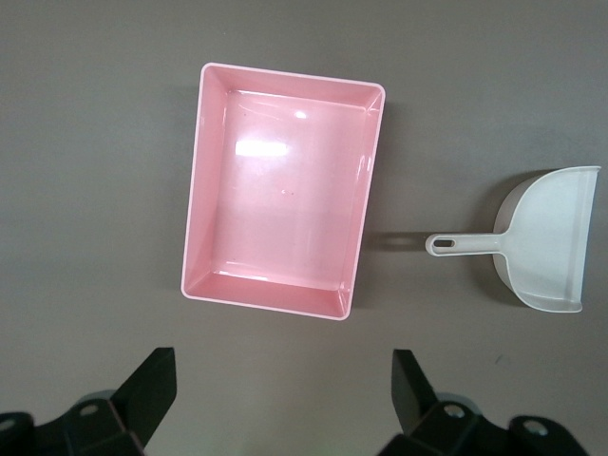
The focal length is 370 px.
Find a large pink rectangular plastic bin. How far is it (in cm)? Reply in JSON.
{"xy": [286, 142], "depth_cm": 58.8}
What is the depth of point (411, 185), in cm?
59.3
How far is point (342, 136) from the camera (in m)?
0.584
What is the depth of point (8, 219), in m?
0.615
